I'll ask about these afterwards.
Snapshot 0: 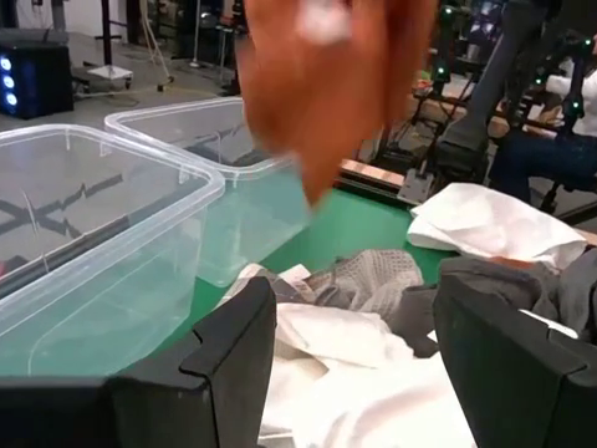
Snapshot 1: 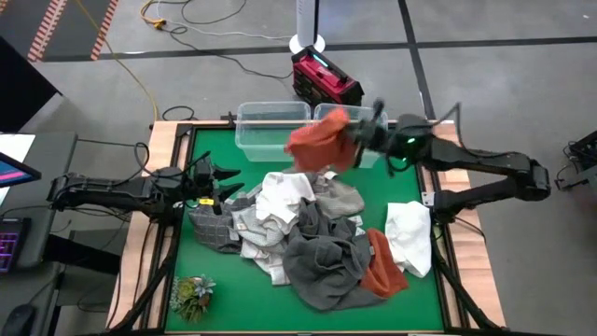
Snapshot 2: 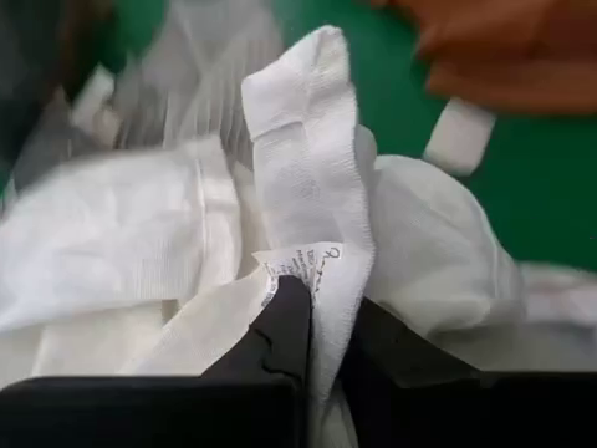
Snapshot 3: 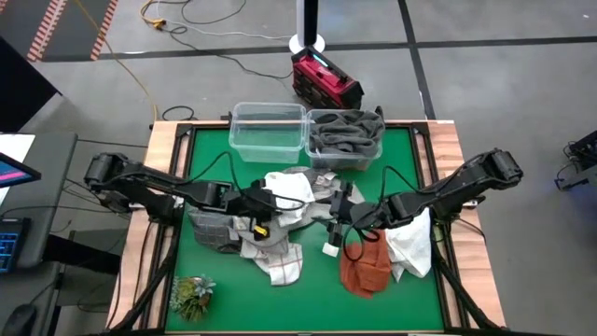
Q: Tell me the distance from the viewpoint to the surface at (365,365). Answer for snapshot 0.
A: About 9.6 inches.
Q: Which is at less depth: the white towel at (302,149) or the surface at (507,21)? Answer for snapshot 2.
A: Should be the white towel at (302,149).
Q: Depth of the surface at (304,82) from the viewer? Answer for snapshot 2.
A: The surface at (304,82) sits about 4.4 inches away.
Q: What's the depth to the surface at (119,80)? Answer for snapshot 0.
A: It's about 152.3 inches away.
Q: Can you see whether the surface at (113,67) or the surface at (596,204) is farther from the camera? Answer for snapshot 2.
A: The surface at (113,67) is deeper.
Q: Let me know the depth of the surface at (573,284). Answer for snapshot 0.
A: About 12.8 inches.
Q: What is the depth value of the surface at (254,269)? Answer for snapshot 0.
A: 18.4 inches from the camera.
